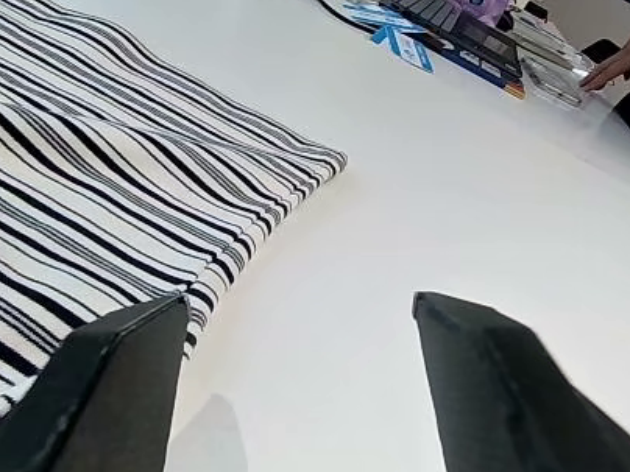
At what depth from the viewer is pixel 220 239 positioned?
0.599 feet

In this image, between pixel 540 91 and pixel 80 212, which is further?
pixel 540 91

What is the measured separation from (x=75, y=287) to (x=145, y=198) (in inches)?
2.26

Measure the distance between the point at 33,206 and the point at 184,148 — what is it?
0.07 metres

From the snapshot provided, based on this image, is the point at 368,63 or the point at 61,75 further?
the point at 368,63

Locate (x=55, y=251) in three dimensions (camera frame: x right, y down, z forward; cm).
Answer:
(-8.1, 0.5, 14.7)

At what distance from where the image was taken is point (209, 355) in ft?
0.49

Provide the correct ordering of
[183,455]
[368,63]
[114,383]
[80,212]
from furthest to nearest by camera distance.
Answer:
1. [368,63]
2. [80,212]
3. [183,455]
4. [114,383]

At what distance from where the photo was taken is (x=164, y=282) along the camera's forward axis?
155mm

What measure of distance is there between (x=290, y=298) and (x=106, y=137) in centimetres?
9.6

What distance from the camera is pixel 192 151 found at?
8.20 inches

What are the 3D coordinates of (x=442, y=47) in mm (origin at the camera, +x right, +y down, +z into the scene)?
(180, -266, 701)

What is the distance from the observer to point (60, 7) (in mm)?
285

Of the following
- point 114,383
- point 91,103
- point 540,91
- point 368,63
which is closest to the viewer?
point 114,383

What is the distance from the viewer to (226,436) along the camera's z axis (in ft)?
0.43

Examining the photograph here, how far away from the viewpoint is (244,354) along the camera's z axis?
0.510ft

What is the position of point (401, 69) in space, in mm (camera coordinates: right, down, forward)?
(93, -178, 527)

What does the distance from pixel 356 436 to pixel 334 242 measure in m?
0.10

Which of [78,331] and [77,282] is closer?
[78,331]

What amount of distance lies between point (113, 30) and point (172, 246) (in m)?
0.18

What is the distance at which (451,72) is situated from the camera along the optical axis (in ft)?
2.04

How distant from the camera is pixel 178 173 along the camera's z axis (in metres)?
0.20

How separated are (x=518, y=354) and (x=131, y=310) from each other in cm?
6.6
